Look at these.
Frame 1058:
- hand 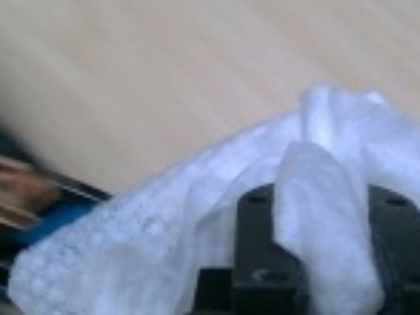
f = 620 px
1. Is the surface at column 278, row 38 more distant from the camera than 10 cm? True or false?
true
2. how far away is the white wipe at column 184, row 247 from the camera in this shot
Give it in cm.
about 9.2 cm
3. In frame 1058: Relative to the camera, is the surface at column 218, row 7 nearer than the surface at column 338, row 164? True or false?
false
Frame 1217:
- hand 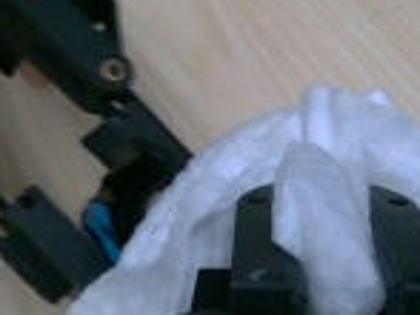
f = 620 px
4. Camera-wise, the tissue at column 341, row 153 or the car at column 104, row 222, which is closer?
the tissue
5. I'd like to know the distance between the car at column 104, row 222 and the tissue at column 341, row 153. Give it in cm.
about 7.0 cm
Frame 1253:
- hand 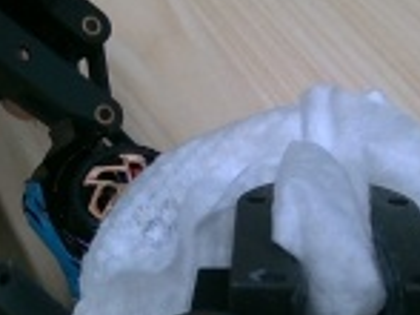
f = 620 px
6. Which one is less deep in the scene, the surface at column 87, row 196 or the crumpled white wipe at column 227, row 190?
the crumpled white wipe at column 227, row 190
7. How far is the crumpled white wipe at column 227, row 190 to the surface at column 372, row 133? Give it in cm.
about 2.4 cm
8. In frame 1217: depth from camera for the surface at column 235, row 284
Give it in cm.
about 6.9 cm
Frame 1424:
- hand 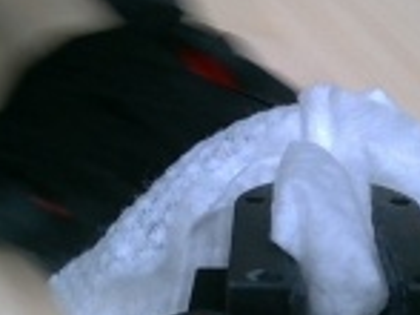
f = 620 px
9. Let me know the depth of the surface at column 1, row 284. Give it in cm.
about 14.9 cm
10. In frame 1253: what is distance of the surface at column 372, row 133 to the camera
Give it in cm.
about 9.2 cm
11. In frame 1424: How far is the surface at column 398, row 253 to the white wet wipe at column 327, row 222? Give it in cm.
about 1.0 cm
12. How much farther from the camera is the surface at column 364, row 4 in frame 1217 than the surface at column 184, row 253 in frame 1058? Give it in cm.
17.2 cm
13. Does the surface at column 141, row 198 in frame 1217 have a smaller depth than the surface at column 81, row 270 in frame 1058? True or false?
false
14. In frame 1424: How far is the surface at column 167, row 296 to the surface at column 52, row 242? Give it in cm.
about 5.3 cm
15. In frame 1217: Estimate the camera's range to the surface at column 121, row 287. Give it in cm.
about 9.4 cm
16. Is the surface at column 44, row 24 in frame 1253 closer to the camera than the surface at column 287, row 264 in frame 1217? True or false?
false
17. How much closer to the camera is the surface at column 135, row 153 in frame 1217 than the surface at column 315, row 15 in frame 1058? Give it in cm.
12.3 cm
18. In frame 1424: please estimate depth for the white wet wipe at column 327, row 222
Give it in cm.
about 7.8 cm
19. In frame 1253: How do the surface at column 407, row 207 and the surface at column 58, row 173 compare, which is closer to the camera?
the surface at column 407, row 207
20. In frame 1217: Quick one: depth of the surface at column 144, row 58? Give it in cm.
about 23.9 cm
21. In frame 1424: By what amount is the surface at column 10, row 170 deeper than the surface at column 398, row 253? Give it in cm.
about 6.9 cm
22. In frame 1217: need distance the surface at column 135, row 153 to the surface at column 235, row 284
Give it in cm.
about 7.8 cm
